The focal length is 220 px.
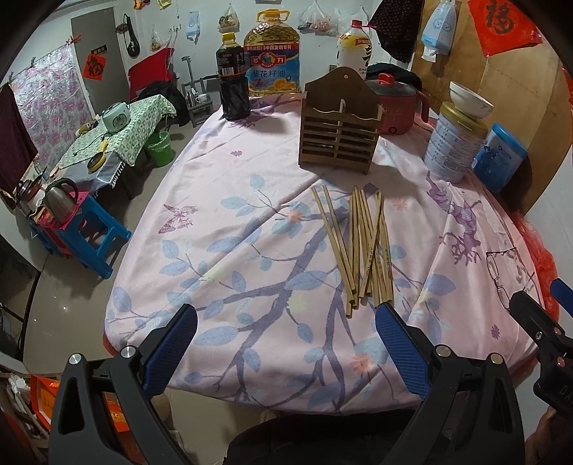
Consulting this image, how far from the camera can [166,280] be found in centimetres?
27.7

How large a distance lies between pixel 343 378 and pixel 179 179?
434 millimetres

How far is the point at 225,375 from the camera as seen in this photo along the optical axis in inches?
8.28

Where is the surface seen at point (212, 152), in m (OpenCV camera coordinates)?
(-0.169, -0.203, 0.444)

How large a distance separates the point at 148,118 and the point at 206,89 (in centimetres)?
106.7

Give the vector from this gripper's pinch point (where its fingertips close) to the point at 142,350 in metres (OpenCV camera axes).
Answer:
(-0.059, 0.009, -0.063)

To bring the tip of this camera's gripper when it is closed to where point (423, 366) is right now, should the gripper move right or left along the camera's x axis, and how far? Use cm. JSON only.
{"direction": "right", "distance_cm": 5.2}

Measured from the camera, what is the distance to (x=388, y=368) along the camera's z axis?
0.208 meters

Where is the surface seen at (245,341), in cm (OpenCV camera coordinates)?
(-4.9, 11.4, 23.7)

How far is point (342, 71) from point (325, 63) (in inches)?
93.07

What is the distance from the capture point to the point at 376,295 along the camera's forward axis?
0.268 meters

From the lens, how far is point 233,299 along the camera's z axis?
0.269 metres

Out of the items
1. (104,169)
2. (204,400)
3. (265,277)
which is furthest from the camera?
(104,169)

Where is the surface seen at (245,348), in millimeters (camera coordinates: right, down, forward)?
(-48, 121, 229)

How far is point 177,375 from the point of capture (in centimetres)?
20.8

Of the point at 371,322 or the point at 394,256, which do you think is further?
the point at 394,256

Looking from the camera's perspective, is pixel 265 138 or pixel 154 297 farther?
pixel 265 138

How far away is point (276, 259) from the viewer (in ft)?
0.994

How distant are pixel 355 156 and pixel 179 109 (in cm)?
241.7

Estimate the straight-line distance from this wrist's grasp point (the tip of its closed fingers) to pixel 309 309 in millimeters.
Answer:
143

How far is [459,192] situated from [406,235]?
24.5 cm

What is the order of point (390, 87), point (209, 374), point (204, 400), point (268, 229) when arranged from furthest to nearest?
point (204, 400) → point (390, 87) → point (268, 229) → point (209, 374)

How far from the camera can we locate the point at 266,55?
1.452 ft

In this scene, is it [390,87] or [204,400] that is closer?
[390,87]

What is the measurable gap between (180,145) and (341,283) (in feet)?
7.062

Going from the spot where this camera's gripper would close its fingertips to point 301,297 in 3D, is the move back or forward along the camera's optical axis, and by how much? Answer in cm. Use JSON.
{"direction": "forward", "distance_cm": 14.1}

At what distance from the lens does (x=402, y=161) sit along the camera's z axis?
44.5 centimetres
